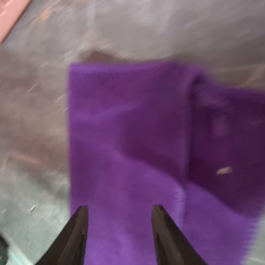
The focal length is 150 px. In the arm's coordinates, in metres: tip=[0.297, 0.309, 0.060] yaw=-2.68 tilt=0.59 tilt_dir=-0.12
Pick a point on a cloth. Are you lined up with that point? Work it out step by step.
Cloth: pixel (126, 142)
Going straight down, the gripper lands at: (143, 182)
Error right in the image ~ -0.018 m
Error up in the image ~ 0.033 m
Image right, in the arm's axes = (cos(yaw), sin(yaw)) = (cos(-2.68), sin(-2.68)) = (-0.895, -0.445)
Image up, in the arm's axes = (-sin(yaw), cos(yaw)) = (0.445, -0.895)
Move = error right * image right + error up * image up = -0.018 * (-0.895, -0.445) + 0.033 * (0.445, -0.895) = (0.031, -0.022) m
New position = tip + move = (0.297, 0.309) + (0.031, -0.022) = (0.328, 0.287) m
Length of the move = sqrt(0.031**2 + (-0.022)**2) = 0.038 m
Lined up (within 0.02 m)? 0.038 >= 0.02, so no
